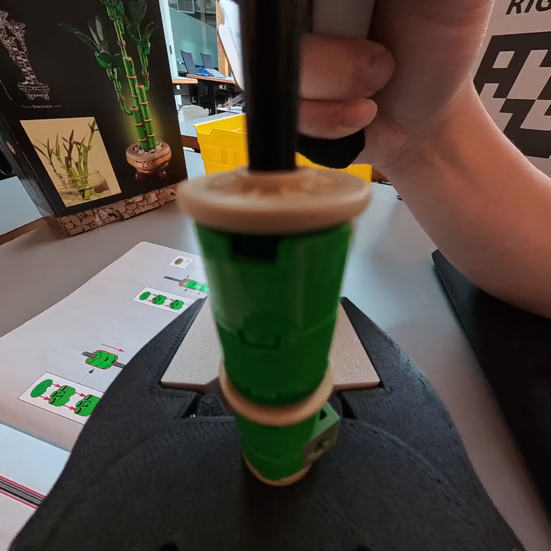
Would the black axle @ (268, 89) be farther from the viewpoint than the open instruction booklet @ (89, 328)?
No.
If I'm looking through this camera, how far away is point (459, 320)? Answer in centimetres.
24.0
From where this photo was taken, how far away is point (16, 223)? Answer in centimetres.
29.5
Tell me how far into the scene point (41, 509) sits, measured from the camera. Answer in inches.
1.7
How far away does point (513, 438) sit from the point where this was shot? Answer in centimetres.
15.9
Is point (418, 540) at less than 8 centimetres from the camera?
Yes.
